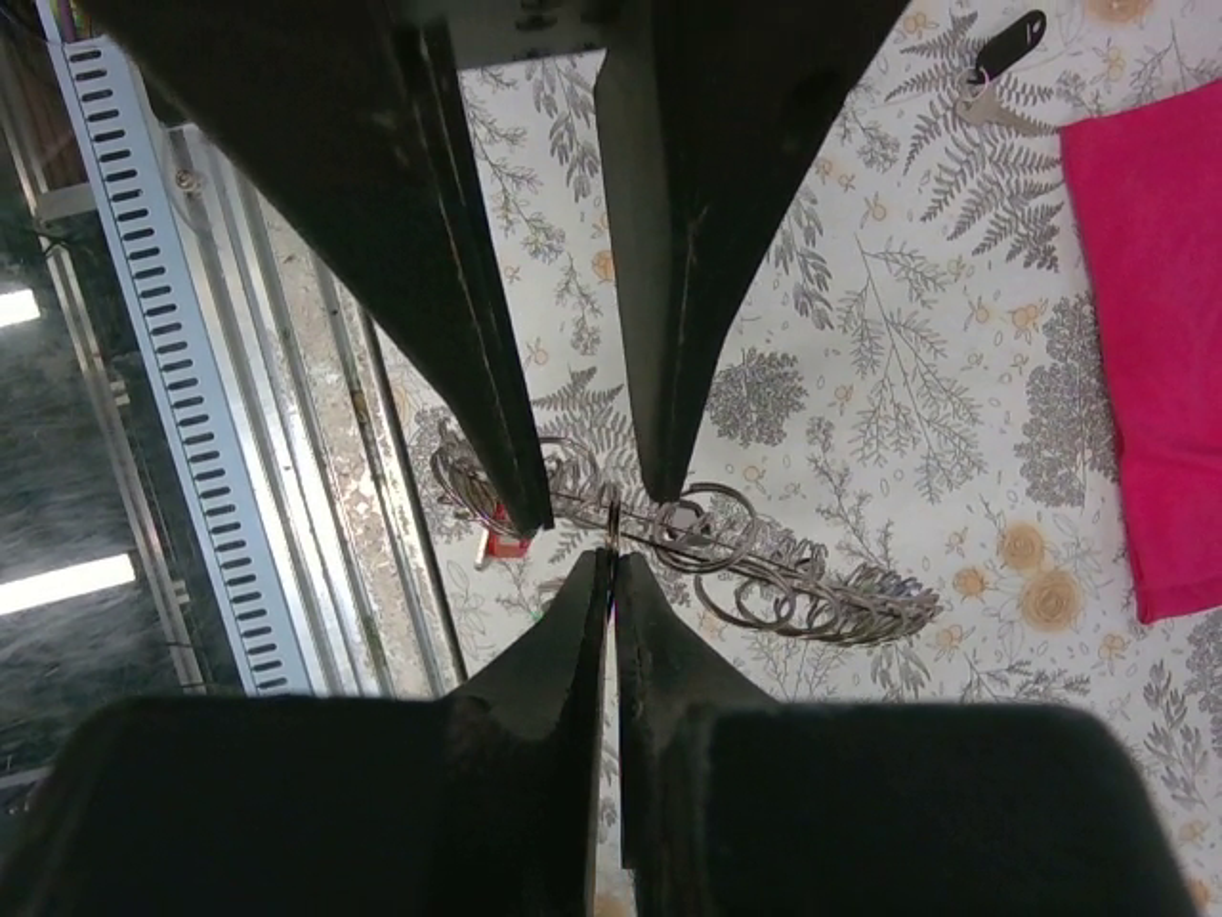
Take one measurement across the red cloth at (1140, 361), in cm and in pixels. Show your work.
Real size ≈ 30.8 cm
Opposite edges: (1140, 107), (1140, 621)
Size in pixels = 621 - 107 = 514 px
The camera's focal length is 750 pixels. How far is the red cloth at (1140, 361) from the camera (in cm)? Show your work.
Depth = focal length × real size / size in pixels = 750 × 30.8 / 514 = 44.9 cm
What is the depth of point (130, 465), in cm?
43.8
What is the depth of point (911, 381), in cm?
44.9
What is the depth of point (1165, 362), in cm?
43.5
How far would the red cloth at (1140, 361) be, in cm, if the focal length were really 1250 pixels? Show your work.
Depth = focal length × real size / size in pixels = 1250 × 30.8 / 514 = 74.9 cm
